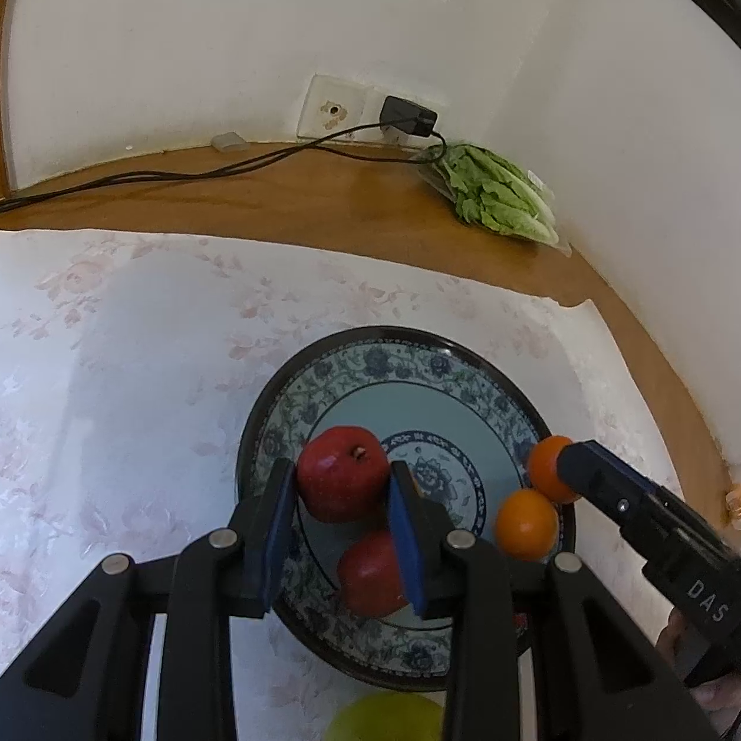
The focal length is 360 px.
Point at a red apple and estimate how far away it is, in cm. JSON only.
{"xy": [343, 473], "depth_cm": 10.7}
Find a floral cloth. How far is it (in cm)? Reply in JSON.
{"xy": [87, 358], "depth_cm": 14.6}
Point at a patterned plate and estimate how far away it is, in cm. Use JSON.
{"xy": [382, 364], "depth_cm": 19.0}
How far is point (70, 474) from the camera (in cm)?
11.6
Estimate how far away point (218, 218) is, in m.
0.247
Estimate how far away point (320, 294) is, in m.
0.224
